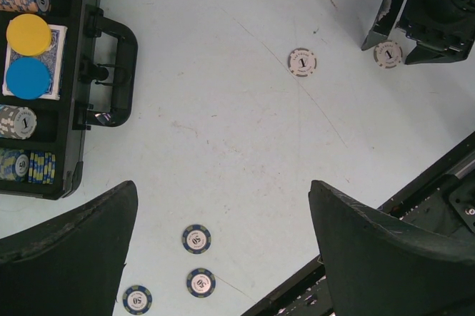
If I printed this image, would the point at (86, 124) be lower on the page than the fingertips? no
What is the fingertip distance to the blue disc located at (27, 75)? 33.4 cm
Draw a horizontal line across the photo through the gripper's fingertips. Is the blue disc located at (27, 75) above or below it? above
